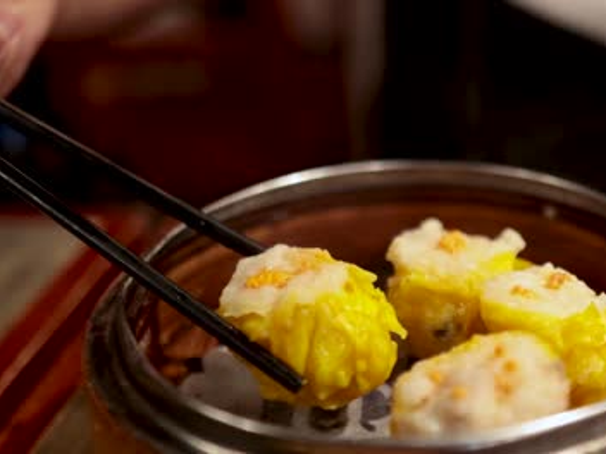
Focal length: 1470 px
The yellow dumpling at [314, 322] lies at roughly 33.3 centimeters from the camera.
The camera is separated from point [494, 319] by 34.1 centimeters.
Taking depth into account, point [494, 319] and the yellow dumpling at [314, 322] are 4.2 centimeters apart.
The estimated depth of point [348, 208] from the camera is 41.2 centimeters.
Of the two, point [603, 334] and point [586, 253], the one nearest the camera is point [603, 334].
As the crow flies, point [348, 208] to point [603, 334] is 10.0 centimeters.
